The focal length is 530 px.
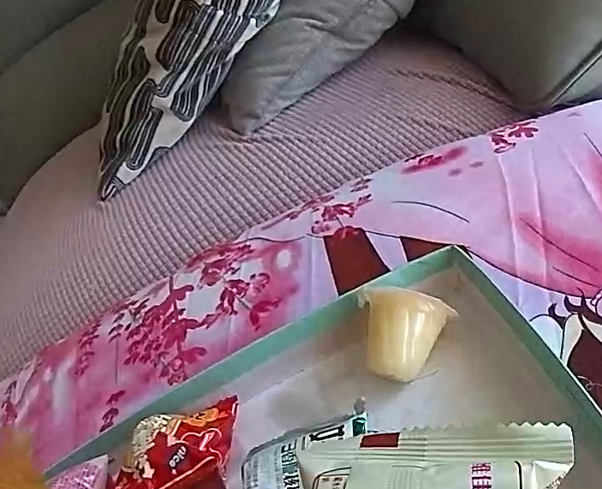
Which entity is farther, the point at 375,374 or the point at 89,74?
the point at 89,74

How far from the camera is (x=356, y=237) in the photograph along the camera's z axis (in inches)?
13.05

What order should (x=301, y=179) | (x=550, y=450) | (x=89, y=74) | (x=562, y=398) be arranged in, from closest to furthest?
1. (x=550, y=450)
2. (x=562, y=398)
3. (x=301, y=179)
4. (x=89, y=74)

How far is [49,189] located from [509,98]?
23.52 inches

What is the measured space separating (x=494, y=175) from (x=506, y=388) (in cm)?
16.5

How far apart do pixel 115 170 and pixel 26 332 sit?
176mm

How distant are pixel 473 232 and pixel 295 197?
15.7 centimetres

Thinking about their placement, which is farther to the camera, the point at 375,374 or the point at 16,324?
the point at 16,324

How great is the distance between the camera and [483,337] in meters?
0.24

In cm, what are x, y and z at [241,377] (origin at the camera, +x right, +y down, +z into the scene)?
(-3.3, 6.8, 27.1)

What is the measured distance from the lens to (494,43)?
43.6 cm

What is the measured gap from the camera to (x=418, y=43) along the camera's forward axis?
0.53 metres

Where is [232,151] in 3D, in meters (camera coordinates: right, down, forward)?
(-0.065, -0.088, 0.483)

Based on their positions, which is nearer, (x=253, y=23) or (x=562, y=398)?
(x=562, y=398)

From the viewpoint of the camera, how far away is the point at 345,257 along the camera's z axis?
0.32 metres

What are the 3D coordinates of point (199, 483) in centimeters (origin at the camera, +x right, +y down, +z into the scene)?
(-4.6, 9.6, 20.2)

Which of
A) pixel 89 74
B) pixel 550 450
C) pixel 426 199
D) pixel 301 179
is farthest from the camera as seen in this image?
pixel 89 74

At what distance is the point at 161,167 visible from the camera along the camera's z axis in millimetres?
516

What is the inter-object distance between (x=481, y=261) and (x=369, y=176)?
0.13 m

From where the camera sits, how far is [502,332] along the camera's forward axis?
23.3 centimetres

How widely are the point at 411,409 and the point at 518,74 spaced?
0.32m

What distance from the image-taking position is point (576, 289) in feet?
0.80

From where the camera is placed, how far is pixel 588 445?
175 millimetres
